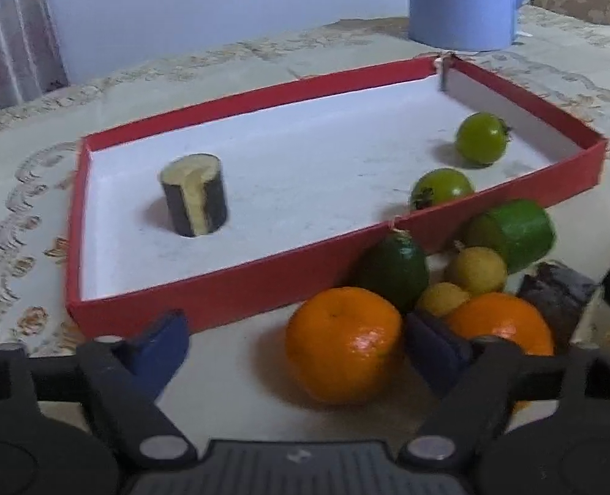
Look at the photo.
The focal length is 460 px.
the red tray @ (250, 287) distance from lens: 188 millimeters
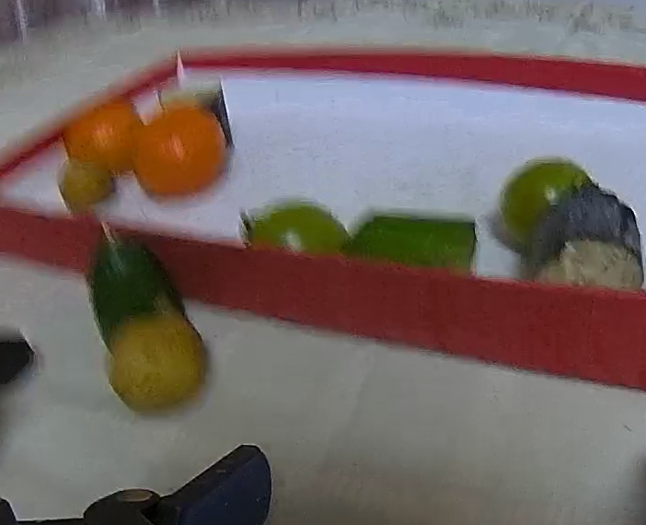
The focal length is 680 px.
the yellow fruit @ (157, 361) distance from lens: 192 millimeters
